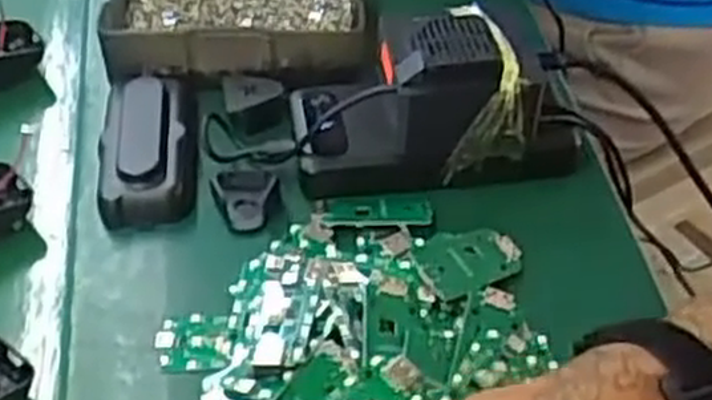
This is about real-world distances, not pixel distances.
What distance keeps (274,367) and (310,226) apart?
0.346 ft

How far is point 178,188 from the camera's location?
540mm

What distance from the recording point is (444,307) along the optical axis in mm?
489

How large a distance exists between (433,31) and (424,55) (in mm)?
22

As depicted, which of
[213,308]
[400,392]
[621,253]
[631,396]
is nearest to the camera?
[631,396]

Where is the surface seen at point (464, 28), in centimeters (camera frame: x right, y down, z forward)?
(5.6, -8.9, 53.2)

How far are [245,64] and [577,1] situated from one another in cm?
34.9

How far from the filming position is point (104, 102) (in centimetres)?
61.9

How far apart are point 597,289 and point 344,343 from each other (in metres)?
0.172

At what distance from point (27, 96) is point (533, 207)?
33.5 cm

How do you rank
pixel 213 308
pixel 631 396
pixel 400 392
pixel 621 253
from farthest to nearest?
pixel 621 253
pixel 213 308
pixel 400 392
pixel 631 396

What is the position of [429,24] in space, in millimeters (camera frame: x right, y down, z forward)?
(38, -91, 531)

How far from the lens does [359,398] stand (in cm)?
44.5

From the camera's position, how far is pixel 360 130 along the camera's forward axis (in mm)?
542

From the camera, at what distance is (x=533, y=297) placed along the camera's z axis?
0.557 m

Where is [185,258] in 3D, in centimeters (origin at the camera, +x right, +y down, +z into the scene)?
(-9.0, 3.1, 52.9)

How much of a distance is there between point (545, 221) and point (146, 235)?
0.725 feet

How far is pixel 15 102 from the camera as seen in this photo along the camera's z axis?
65.4cm

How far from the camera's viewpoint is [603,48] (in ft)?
2.709

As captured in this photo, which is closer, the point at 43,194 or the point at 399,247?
the point at 399,247

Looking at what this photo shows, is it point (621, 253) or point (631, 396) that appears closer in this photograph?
point (631, 396)

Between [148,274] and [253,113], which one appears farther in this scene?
[253,113]

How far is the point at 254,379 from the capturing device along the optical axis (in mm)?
448
